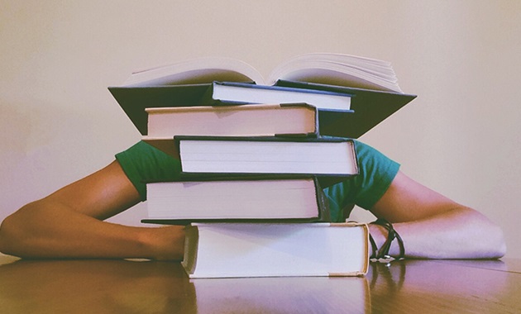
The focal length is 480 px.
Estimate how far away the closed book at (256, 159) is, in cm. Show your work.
Opposite edges: (178, 154), (357, 162)
Physical span ≈ 19.9 cm
Apparent span = √((357 - 178)² + (162 - 154)²) = 179 px
Distance = focal length · physical span / apparent span = 480 · 19.9 / 179 = 53.4 cm
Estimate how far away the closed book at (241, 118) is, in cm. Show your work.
Opposite edges: (147, 124), (318, 118)
Physical span ≈ 19.4 cm
Apparent span = √((318 - 147)² + (124 - 118)²) = 171 px
Distance = focal length · physical span / apparent span = 480 · 19.4 / 171 = 54.5 cm
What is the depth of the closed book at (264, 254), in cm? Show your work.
Opposite edges: (184, 250), (369, 250)
Physical span ≈ 20.3 cm
Apparent span = 369 - 184 = 185 px
Distance = focal length · physical span / apparent span = 480 · 20.3 / 185 = 52.7 cm
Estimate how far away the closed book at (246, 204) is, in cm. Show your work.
Opposite edges: (146, 203), (325, 200)
Physical span ≈ 19.7 cm
Apparent span = √((325 - 146)² + (203 - 200)²) = 179 px
Distance = focal length · physical span / apparent span = 480 · 19.7 / 179 = 52.8 cm
